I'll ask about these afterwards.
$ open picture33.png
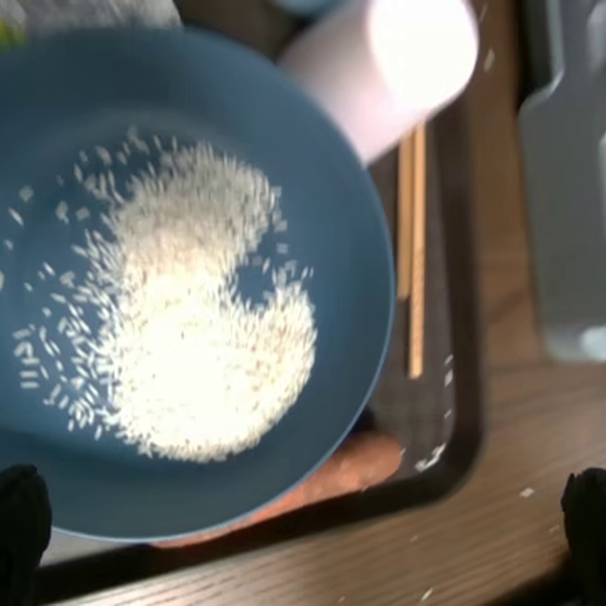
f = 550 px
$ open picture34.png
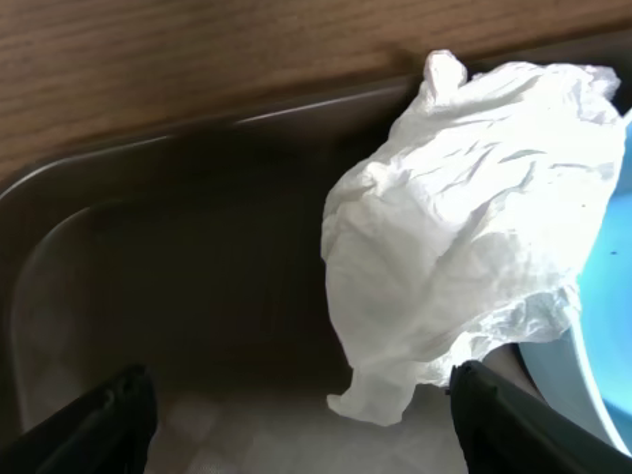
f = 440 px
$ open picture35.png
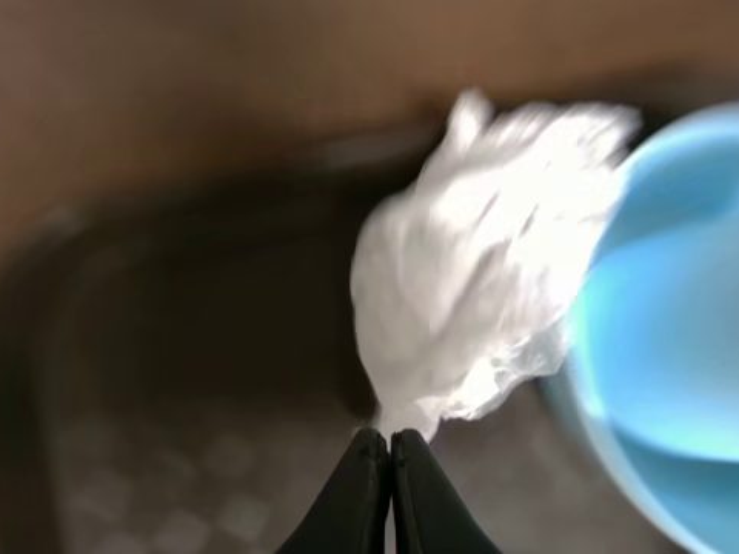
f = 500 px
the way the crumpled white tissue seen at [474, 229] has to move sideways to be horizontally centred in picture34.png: left.
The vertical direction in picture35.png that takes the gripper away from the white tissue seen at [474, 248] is down.
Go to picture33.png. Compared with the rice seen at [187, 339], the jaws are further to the right in the image.
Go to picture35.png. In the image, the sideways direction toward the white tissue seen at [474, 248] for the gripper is right.
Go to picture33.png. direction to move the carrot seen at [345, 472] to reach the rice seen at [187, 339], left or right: left
